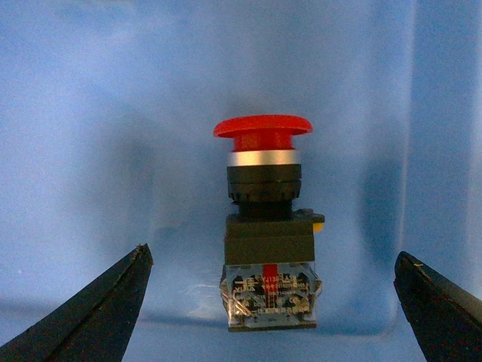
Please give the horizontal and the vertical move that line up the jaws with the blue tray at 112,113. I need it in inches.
2.7 inches left; 1.1 inches up.
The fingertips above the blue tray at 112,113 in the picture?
No.
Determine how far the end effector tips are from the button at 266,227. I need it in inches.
~0.3 inches.
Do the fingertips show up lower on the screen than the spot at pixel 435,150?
Yes.
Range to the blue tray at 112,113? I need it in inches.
~5.5 inches.
